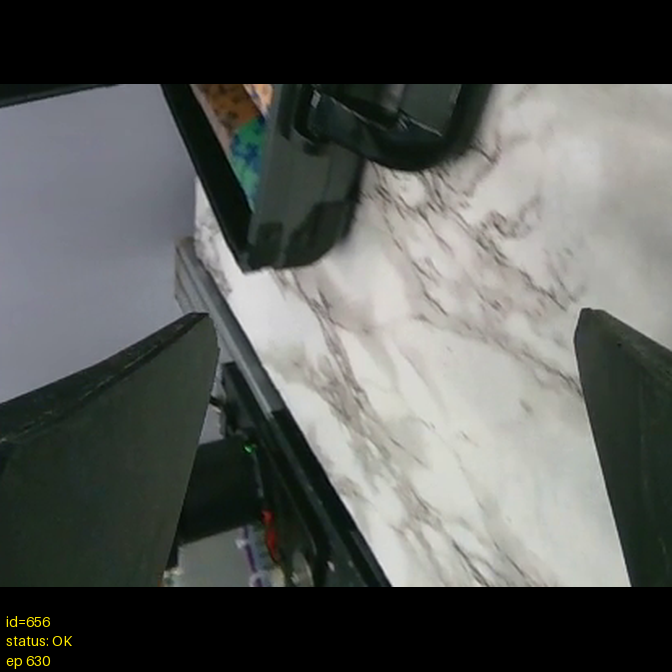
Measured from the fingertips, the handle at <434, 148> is 0.088 meters away.
